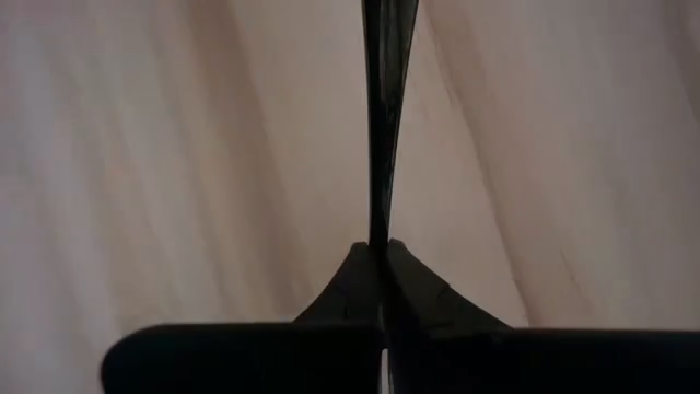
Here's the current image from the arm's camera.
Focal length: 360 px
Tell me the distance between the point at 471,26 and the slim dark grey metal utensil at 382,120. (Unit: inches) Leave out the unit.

6.3

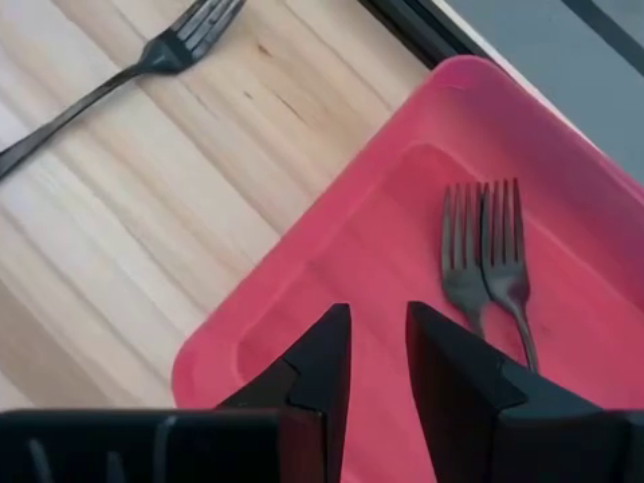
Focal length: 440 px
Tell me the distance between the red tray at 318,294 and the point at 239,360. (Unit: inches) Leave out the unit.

2.0

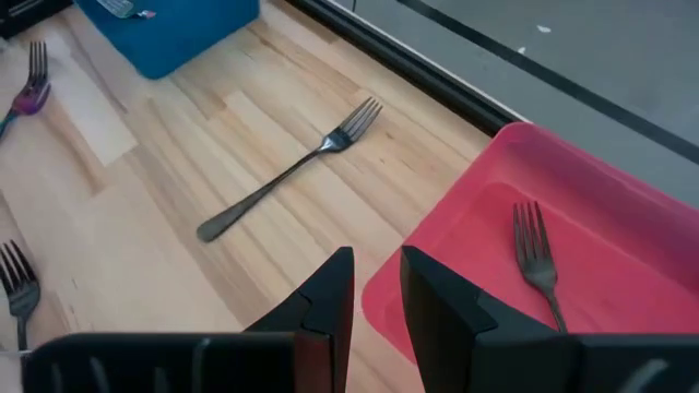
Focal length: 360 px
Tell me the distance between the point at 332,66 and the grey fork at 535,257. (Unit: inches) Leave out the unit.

11.2

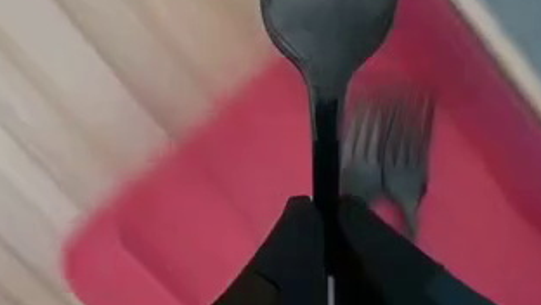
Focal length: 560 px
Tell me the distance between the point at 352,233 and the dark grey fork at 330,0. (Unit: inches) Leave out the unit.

1.6

